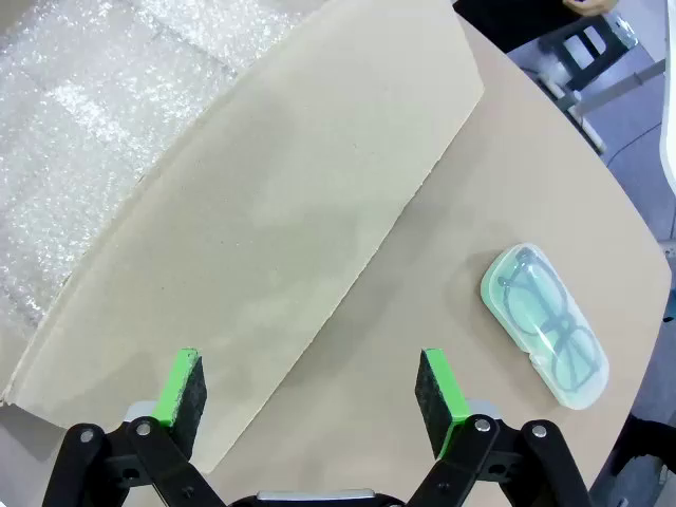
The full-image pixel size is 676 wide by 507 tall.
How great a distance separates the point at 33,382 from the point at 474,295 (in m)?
0.28

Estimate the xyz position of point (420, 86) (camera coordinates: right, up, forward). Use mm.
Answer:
(52, 109, 217)

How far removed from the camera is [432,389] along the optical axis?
4.67 inches

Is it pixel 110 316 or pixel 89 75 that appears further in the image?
pixel 89 75

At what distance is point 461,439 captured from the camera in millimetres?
87

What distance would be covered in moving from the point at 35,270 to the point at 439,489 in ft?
0.83

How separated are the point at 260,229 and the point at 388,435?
17.2 cm

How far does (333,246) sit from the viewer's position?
20.8 cm

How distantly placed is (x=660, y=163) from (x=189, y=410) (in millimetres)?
2754

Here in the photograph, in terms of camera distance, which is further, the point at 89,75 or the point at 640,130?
the point at 640,130

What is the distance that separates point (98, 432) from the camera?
0.08 meters

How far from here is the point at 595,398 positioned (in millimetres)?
273

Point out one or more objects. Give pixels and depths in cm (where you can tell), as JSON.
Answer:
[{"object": "beige table", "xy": [423, 275], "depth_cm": 26.5}, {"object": "mint-green translucent glasses case", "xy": [546, 326]}]

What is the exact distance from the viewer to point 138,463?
0.08 m

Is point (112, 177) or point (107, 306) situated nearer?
point (107, 306)

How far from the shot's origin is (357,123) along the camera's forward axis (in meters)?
0.19

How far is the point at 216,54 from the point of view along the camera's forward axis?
0.23 meters

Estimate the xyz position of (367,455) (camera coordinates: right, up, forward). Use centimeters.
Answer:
(2.0, -13.6, 24.3)
